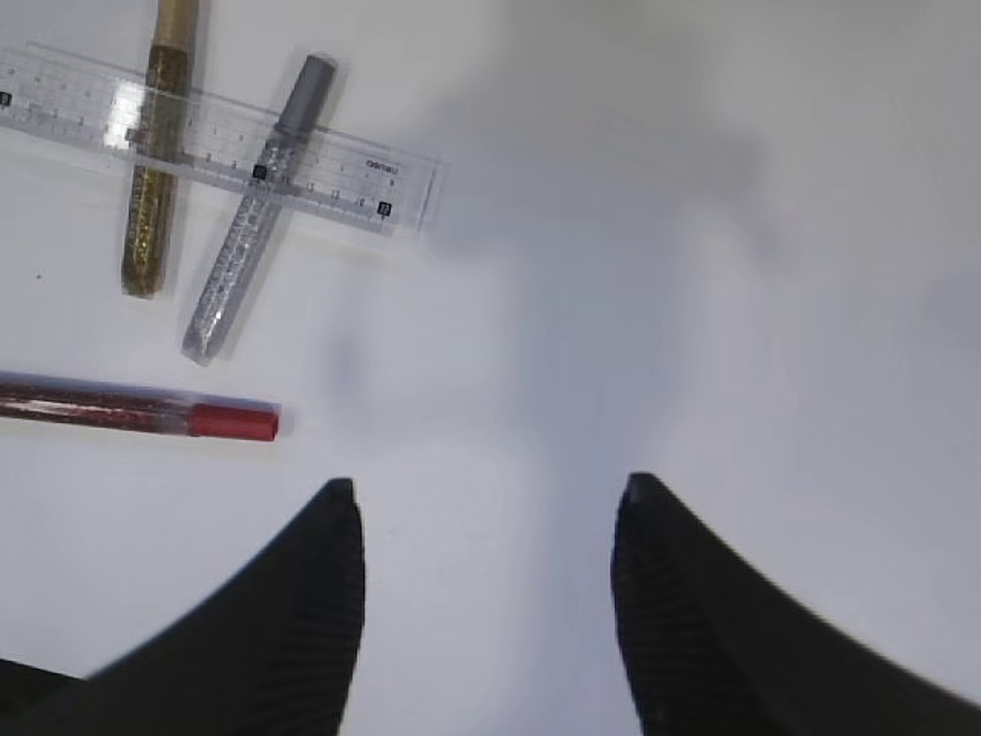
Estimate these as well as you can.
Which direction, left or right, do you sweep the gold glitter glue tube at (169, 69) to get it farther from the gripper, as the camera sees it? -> left
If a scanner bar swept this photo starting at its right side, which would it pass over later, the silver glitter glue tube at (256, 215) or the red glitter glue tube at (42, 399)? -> the red glitter glue tube
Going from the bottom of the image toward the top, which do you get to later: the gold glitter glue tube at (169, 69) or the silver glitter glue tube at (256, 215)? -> the gold glitter glue tube
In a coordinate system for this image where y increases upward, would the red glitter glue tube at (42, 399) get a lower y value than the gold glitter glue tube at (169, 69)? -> yes
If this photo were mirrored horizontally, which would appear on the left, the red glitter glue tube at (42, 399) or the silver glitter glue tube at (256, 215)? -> the silver glitter glue tube
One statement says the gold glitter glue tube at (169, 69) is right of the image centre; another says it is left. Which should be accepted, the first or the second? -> the second
